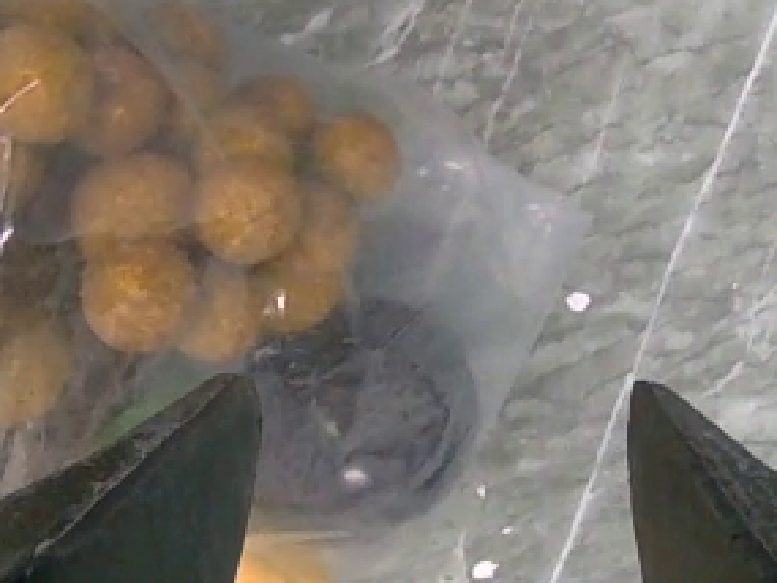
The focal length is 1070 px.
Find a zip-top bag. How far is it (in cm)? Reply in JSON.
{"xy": [473, 227], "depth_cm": 31.7}
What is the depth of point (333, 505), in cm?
25.4
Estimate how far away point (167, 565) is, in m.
0.109
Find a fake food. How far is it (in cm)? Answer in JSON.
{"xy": [173, 183], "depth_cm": 20.9}
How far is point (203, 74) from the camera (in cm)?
22.9
